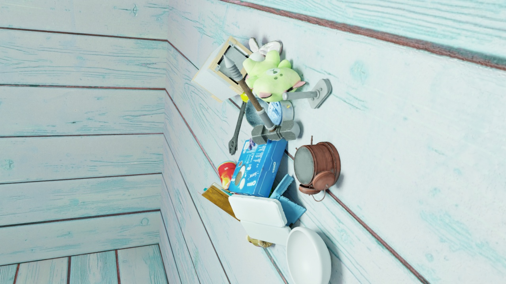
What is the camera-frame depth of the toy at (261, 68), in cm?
119.3
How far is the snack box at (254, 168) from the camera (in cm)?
119.7
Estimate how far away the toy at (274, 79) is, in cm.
107.3
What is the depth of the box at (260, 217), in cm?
111.4
